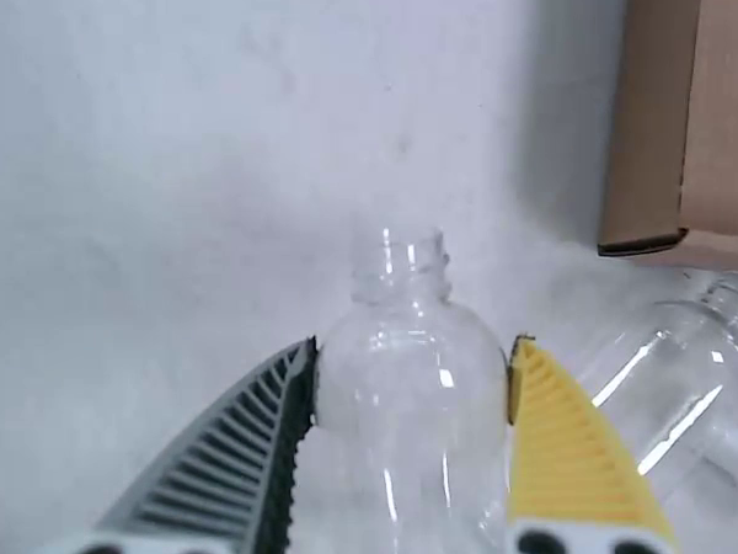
how much farther the surface at 363,208 is than the surface at 215,415 (inches): 4.0
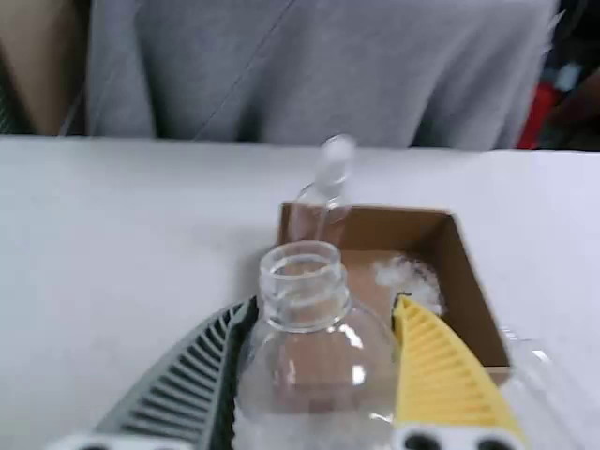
how much farther the surface at 277,68 is than the brown cardboard box at 469,282 (inches): 4.6
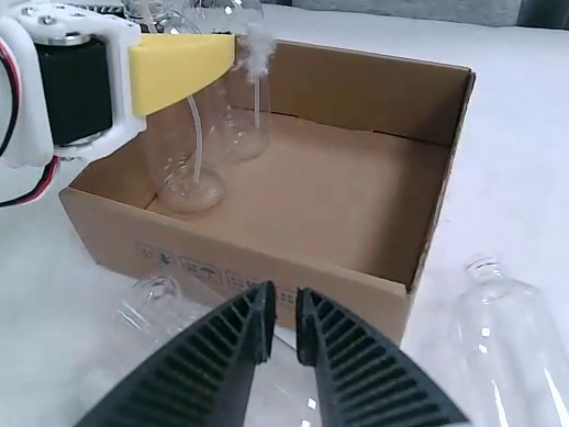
how much farther the cardboard box at 390,94 is than the box wall at 248,274 (inches): 3.2
